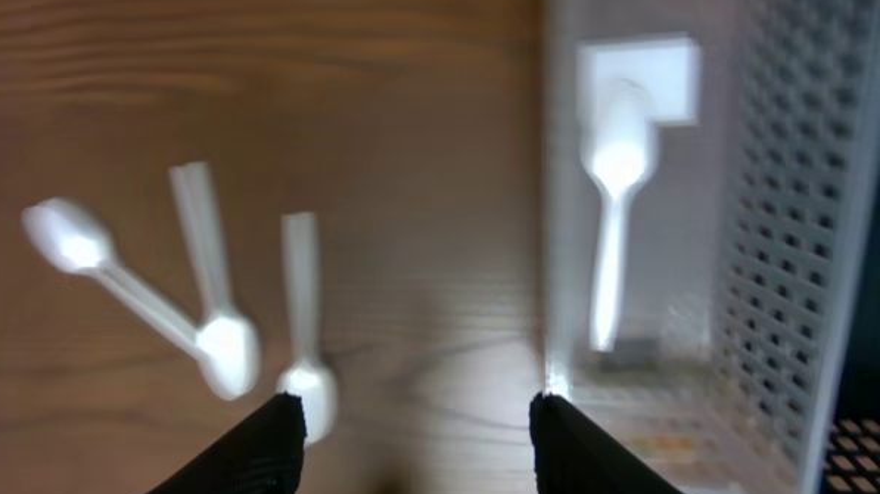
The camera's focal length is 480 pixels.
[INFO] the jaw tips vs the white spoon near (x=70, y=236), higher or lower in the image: lower
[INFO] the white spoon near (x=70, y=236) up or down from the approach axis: down
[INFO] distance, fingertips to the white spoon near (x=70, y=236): 14in
